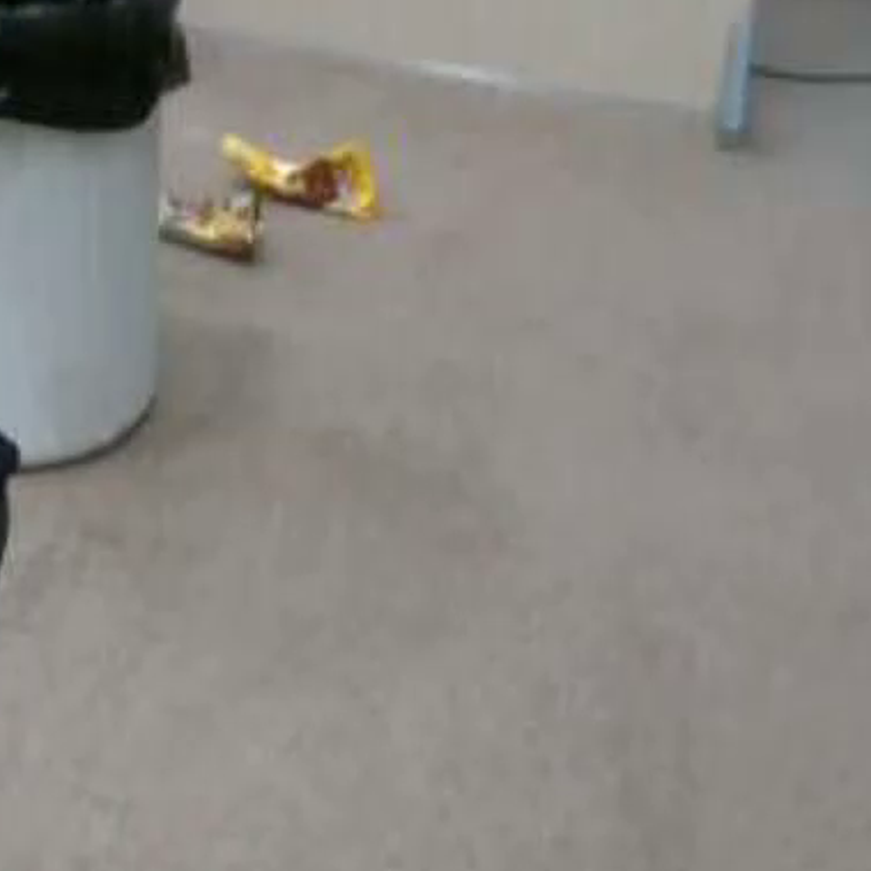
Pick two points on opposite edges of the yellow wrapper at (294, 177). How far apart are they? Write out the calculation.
Physical span ~ 15.2 cm
Edge pixels: (245, 176), (376, 181)
Apparent span = sqrt((376 - 245)**2 + (181 - 176)**2) = 131 px
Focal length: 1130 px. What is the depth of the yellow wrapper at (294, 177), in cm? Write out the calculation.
Depth = focal length * physical span / apparent span = 1130 * 15.2 / 131 = 131.1 cm
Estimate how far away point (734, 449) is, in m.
0.95
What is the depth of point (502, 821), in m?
0.62
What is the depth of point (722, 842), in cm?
62.0
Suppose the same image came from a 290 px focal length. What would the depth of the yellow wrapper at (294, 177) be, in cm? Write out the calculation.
Depth = focal length * physical span / apparent span = 290 * 15.2 / 131 = 33.6 cm
